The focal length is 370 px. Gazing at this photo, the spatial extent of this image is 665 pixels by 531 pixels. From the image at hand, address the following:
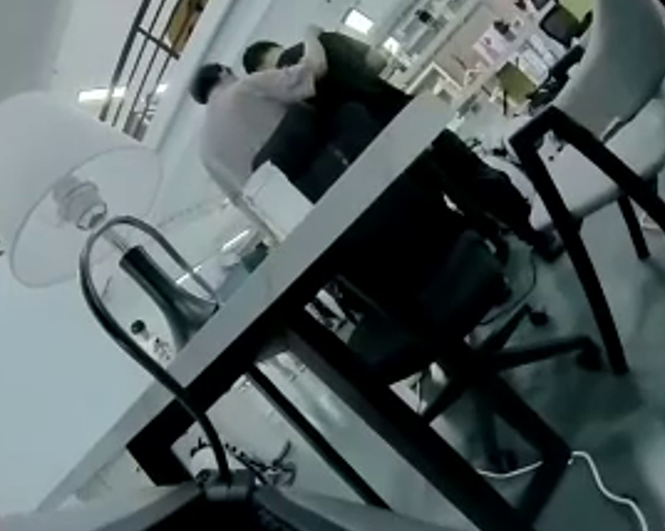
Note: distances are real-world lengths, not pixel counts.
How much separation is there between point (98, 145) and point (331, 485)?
5.232 feet

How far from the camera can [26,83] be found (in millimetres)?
3730

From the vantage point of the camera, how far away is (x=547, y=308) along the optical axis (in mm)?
1297

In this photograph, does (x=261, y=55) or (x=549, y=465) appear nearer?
(x=549, y=465)

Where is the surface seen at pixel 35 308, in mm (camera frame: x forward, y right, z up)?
(1879, -1830, -243)

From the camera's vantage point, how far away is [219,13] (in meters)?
2.74

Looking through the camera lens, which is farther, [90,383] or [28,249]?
[90,383]

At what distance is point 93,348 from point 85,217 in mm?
2136

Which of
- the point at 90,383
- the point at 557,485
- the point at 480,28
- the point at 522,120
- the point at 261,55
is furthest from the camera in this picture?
the point at 480,28

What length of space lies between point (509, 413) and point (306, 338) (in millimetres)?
563

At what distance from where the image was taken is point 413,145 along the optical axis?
13.6 centimetres

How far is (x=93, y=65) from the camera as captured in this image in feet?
13.56

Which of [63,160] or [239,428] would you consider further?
[239,428]

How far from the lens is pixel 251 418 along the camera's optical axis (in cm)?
199.0

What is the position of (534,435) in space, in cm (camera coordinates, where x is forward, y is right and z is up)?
(71.1, 42.3, -32.8)

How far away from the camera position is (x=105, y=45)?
3.99 m

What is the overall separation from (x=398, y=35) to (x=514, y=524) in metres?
3.40

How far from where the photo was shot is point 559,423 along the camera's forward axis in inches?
33.92

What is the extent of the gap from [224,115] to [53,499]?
144.2 centimetres

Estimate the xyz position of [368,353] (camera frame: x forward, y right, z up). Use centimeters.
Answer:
(98.1, 9.8, -22.7)

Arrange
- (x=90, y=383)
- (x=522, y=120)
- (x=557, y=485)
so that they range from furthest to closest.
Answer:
(x=522, y=120), (x=90, y=383), (x=557, y=485)

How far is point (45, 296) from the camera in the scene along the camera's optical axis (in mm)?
1976

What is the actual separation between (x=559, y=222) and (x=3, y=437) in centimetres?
238.5
